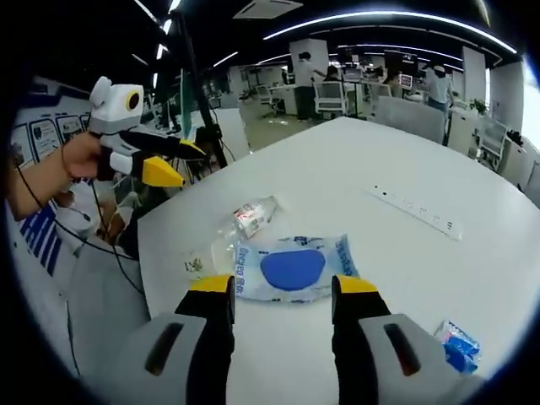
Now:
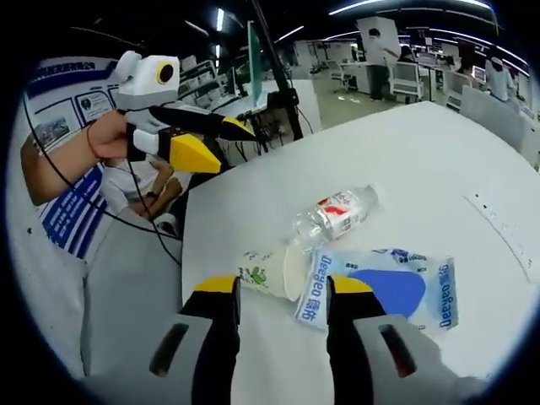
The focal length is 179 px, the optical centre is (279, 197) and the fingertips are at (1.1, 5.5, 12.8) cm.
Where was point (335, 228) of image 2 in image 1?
[247, 228]
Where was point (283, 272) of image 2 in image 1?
[213, 262]
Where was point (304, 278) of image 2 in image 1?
[230, 264]
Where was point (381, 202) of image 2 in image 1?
[282, 206]
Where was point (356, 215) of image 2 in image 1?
[261, 217]
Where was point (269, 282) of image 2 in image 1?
[204, 269]
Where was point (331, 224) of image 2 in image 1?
[243, 226]
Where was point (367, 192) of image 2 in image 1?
[272, 200]
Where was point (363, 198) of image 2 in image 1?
[267, 204]
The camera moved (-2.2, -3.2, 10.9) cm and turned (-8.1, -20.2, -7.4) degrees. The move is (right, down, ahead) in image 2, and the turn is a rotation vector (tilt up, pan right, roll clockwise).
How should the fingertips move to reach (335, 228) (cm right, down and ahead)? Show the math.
Match in image 1: (247, 228)
Lens distortion: too large to triangulate
Estimated depth ≈ 23.0 cm
Right of the camera ≈ 7.6 cm
Down from the camera ≈ 4.2 cm
From the fingertips = (right, down, depth) - fingertips = (7.6, 4.2, 23.0) - (1.1, 5.5, 12.8) = (6.5, -1.3, 10.2) cm
Would the fingertips close on that exact spot? no
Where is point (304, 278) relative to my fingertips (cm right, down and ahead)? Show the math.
Match in image 1: (230, 264)
Lens distortion: small
Without the rotation = (230, 264) rotated by (8.1, 20.2, 7.4) degrees = (289, 232)
Shift in y = 232 - 278 = -46 px
Pixels from centre = 232 - 197 = 35 px
Depth = (focal length · move down - pixels from centre · move ahead) / shift = (179 · (-3.2) - 35 · 10.9) / (-46) = (-572.8 - 381.5) / (-46) = -954.3 / (-46) = 20.7 cm
Right of the camera ≈ 3.2 cm
Down from the camera ≈ 10.2 cm
From the fingertips = (right, down, depth) - fingertips = (3.2, 10.2, 20.7) - (1.1, 5.5, 12.8) = (2.1, 4.7, 7.9) cm
Would the fingertips close on that exact spot? no
